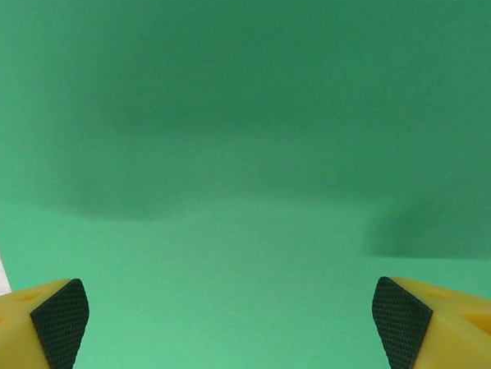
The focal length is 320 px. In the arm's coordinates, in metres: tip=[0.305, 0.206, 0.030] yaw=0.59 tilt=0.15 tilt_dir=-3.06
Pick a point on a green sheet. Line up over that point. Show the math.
Green sheet: pixel (227, 150)
Spot straight below the gripper: (236, 253)
Gap right in the picture ≈ -0.003 m
Gap up in the picture ≈ 0.037 m
Picture right, in the arm's axes = (cos(yaw), sin(yaw)) = (cos(0.59), sin(0.59)) = (0.831, 0.556)
Picture up, in the arm's axes = (-sin(yaw), cos(yaw)) = (-0.556, 0.831)
Move = gap right × picture right + gap up × picture up = -0.003 × (0.831, 0.556) + 0.037 × (-0.556, 0.831) = (-0.023, 0.029) m
New position = tip + move = (0.305, 0.206) + (-0.023, 0.029) = (0.282, 0.235) m
Length of the move = √((-0.023)² + 0.029²) = 0.037 m
Lined up to begin with (within 0.02 m)? 0.037 ≥ 0.02, so no
